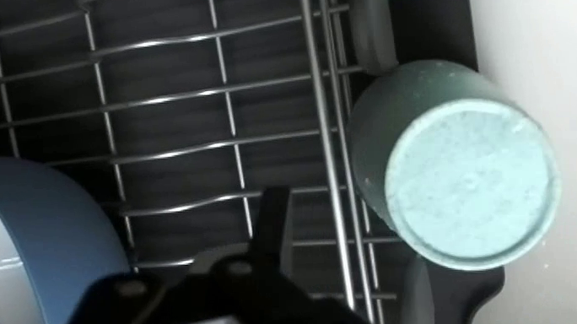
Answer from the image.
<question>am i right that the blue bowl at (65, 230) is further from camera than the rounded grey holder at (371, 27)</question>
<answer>yes</answer>
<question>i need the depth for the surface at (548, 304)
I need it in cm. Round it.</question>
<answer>34</answer>
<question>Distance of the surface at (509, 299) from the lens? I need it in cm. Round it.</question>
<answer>35</answer>
